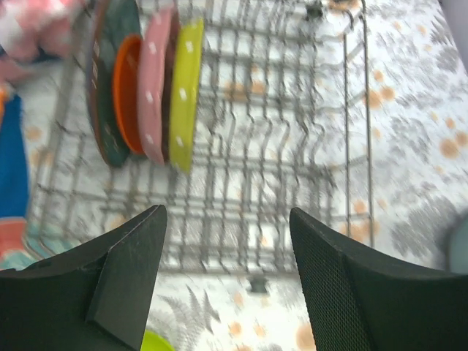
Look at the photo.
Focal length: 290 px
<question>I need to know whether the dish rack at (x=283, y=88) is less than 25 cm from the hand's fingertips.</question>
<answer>no</answer>
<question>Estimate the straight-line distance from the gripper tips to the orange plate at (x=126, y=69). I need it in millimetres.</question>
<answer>253 mm</answer>
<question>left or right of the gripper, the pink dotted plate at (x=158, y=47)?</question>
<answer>left</answer>
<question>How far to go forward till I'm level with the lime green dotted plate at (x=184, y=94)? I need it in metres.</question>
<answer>0.159 m</answer>
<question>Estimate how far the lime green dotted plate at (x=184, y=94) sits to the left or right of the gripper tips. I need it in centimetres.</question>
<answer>left by 4.2 cm</answer>
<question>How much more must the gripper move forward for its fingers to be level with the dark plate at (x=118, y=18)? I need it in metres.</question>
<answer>0.250 m</answer>
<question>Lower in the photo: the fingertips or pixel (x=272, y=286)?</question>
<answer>pixel (x=272, y=286)</answer>
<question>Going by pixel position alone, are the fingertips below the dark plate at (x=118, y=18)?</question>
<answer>yes</answer>
